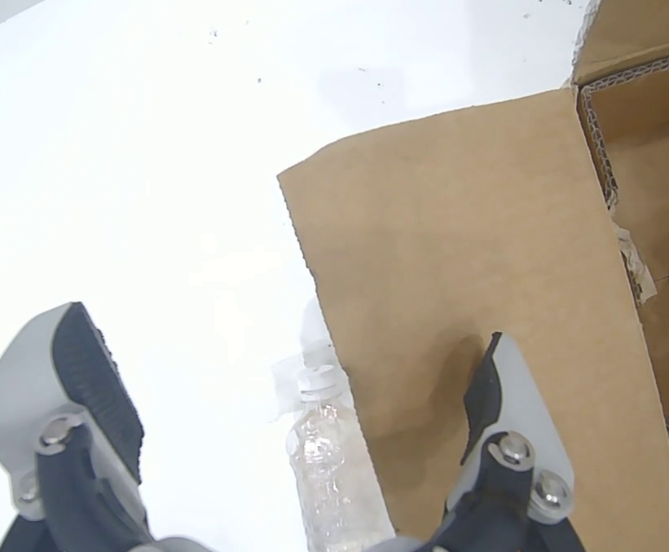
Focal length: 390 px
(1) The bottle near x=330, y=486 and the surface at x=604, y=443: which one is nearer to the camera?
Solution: the surface at x=604, y=443
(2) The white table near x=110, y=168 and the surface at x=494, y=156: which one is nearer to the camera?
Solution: the surface at x=494, y=156
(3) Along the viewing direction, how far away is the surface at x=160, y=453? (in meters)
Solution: about 0.317 m
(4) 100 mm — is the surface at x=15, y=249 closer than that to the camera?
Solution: nope
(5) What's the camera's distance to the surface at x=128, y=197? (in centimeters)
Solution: about 32.2 cm
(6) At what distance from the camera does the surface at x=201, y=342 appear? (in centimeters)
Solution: about 31.9 cm
